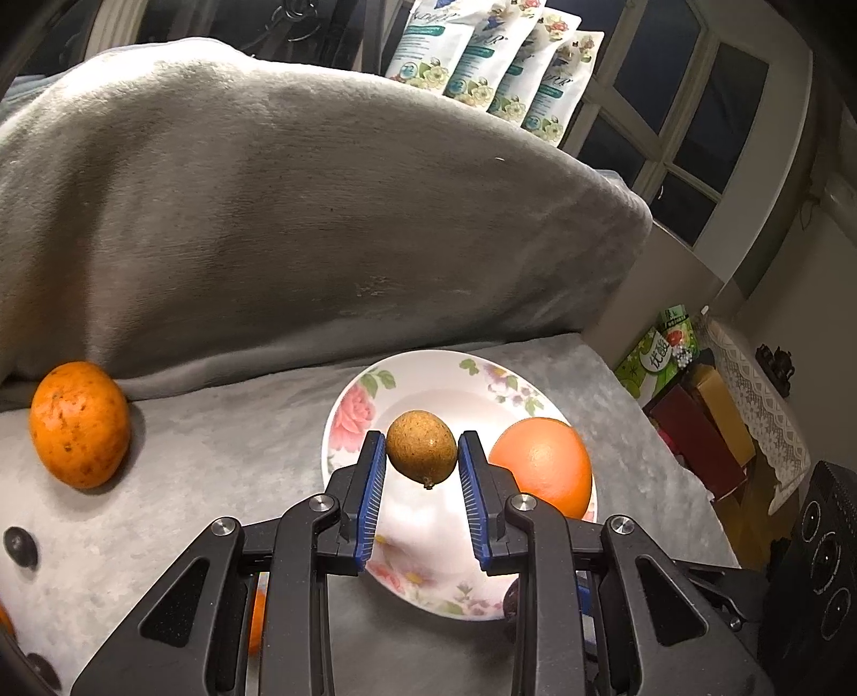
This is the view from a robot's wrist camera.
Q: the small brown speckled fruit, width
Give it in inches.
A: Around 1 inch, I'd say.
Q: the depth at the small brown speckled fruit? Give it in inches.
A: Close to 4 inches.
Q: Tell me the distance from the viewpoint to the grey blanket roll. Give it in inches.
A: The grey blanket roll sits about 6 inches away.
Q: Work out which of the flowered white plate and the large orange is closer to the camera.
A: The large orange sits closer.
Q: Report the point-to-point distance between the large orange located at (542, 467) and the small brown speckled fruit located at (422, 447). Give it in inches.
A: I'd say 3 inches.
